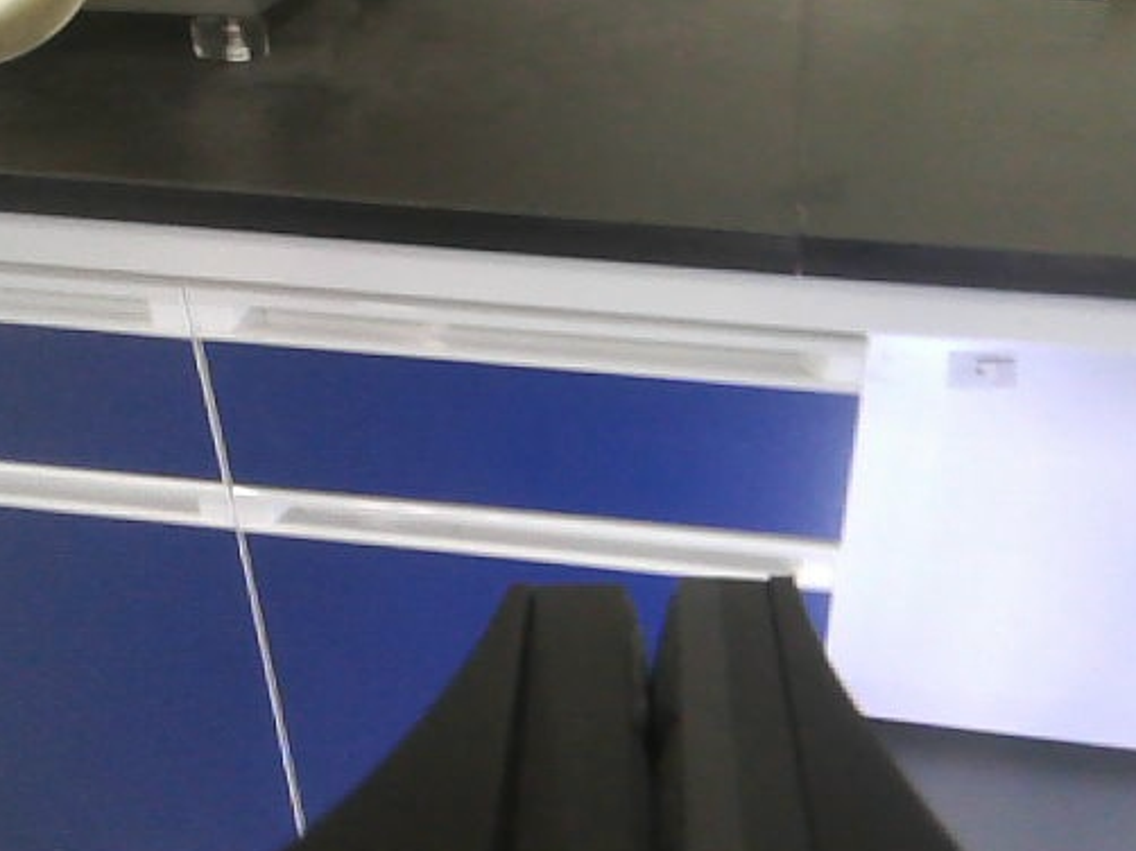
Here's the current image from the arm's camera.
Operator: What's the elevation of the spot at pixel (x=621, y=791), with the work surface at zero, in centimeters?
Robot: roughly 17.3 cm
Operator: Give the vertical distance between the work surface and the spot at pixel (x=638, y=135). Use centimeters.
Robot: roughly 0.0 cm
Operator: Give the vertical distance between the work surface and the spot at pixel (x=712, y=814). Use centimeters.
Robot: roughly 17.7 cm
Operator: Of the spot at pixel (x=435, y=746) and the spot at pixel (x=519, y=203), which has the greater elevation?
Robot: the spot at pixel (x=435, y=746)
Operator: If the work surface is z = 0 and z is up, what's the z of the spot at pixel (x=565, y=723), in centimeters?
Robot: roughly 17.2 cm
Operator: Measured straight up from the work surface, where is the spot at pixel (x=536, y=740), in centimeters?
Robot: roughly 17.1 cm
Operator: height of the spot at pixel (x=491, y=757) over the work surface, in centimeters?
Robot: roughly 17.5 cm
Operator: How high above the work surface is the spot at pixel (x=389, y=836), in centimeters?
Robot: roughly 18.0 cm
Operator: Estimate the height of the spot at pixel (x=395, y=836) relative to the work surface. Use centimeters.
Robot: roughly 18.0 cm
